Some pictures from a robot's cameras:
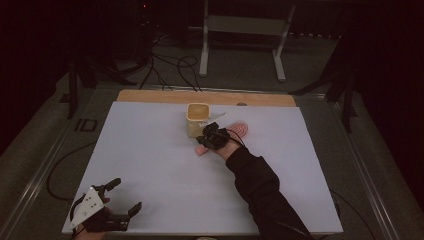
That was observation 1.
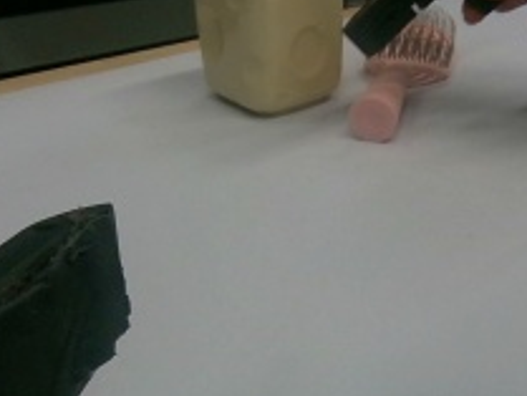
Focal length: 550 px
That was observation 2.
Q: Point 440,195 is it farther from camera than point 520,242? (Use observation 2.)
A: Yes.
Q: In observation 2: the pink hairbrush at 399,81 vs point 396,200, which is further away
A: pink hairbrush at 399,81
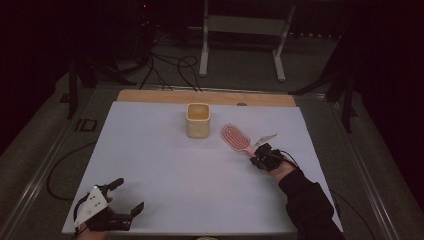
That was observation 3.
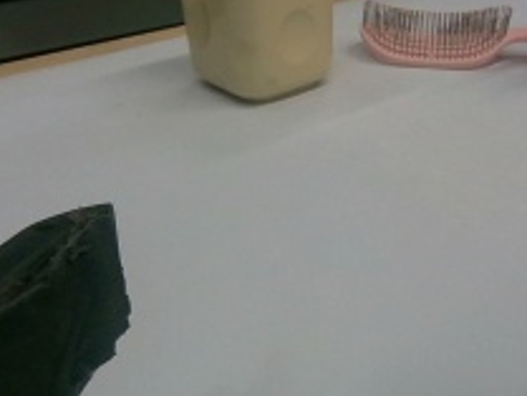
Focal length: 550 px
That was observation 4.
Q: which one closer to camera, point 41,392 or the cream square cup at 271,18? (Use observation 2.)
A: point 41,392
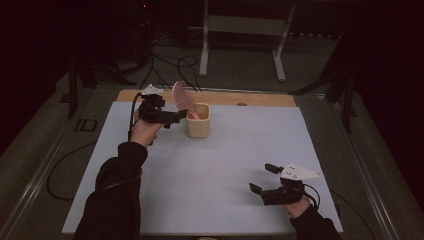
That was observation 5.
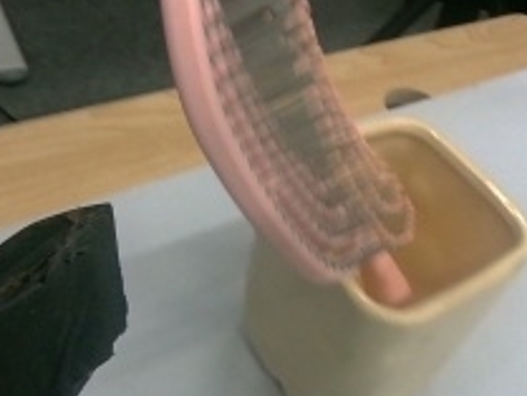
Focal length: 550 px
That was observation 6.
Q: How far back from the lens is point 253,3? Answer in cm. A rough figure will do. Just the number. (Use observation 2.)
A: 34
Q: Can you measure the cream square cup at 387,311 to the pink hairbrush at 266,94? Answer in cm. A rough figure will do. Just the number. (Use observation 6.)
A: 8
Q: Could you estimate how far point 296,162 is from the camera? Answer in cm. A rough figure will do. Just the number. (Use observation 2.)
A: 32
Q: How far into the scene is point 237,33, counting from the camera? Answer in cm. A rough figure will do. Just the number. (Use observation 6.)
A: 11
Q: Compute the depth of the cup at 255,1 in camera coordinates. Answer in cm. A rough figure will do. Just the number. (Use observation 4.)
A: 33
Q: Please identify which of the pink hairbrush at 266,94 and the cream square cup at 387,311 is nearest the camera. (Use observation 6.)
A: pink hairbrush
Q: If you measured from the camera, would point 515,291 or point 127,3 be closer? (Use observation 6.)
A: point 515,291
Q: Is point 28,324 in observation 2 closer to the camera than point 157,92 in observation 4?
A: Yes.
